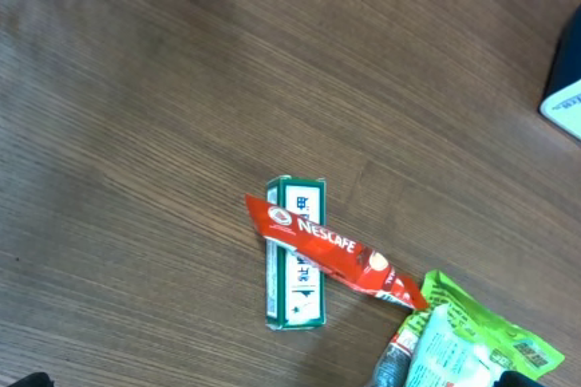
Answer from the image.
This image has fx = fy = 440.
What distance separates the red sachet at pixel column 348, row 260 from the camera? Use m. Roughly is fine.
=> ~0.28 meters
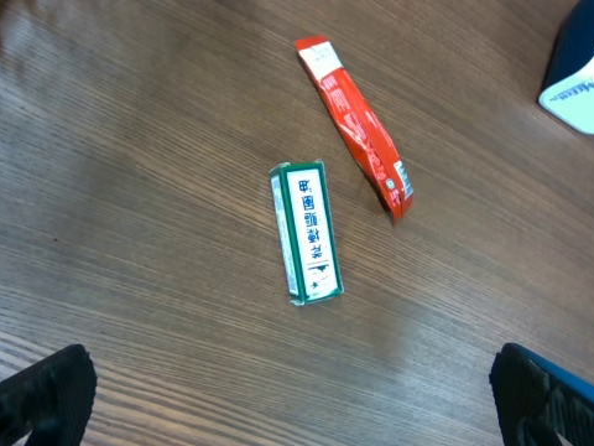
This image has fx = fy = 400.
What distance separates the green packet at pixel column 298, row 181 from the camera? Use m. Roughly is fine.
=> ~0.27 meters
